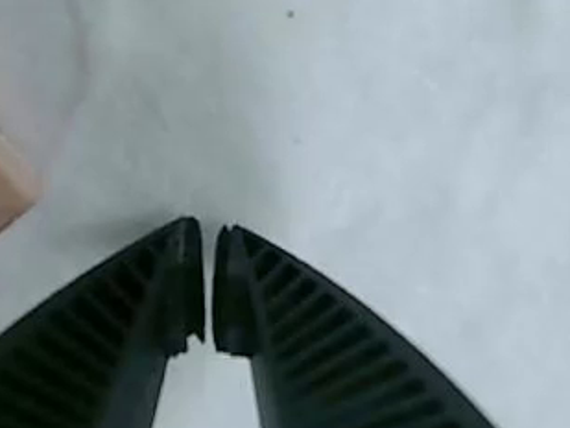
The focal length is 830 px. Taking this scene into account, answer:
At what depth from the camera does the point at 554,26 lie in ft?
0.379

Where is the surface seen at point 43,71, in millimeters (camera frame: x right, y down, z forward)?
(-33, -19, 109)

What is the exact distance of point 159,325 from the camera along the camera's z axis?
110mm

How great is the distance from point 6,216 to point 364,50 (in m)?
0.053

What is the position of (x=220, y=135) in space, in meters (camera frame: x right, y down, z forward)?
(-0.009, -0.011, 0.116)

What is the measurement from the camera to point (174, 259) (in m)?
0.113

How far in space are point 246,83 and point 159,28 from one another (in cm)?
1.4

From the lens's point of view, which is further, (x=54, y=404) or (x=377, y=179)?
(x=377, y=179)

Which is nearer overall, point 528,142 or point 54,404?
point 54,404

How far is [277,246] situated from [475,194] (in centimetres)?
3.0

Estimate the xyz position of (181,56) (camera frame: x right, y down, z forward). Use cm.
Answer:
(-1.4, -2.1, 11.1)

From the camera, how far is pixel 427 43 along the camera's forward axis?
11.4cm

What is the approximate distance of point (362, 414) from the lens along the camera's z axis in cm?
9.1

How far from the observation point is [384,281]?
0.423 feet

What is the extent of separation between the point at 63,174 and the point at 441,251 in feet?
0.188

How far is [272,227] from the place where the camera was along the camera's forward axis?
0.123 meters

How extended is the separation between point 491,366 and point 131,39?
0.251 ft

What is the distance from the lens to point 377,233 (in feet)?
0.411

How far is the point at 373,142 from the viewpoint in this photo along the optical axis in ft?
0.392
